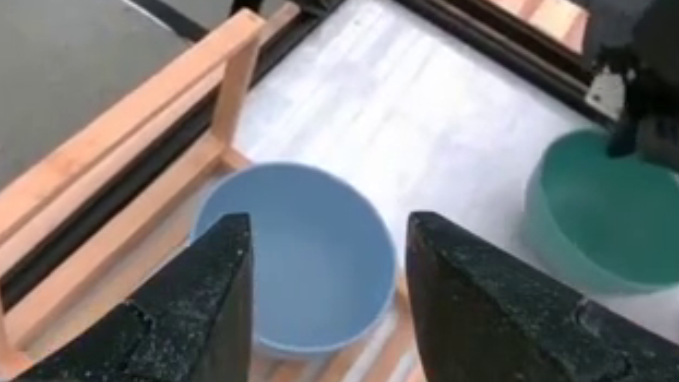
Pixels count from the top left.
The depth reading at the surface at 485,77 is 79.8 cm.
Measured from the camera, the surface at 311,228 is 52.0 cm away.
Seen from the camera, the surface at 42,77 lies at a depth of 170.4 cm.
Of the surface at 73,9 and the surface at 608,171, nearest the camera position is the surface at 608,171.
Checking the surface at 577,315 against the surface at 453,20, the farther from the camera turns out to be the surface at 453,20.
